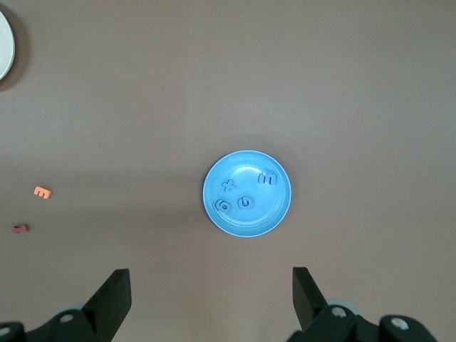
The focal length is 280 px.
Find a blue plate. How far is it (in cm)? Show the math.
Position in the image: (247, 187)
Edge pixels: (203, 193), (291, 193)
Size in the image = 291 - 203 = 88 px
Real size ~ 19.7 cm
Distance = focal length * real size / size in the image = 280 * 19.7 / 88 = 62.7 cm
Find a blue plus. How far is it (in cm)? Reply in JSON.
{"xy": [229, 185], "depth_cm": 63.4}
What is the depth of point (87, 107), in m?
0.614
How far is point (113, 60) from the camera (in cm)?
60.2
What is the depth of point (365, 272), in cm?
66.6
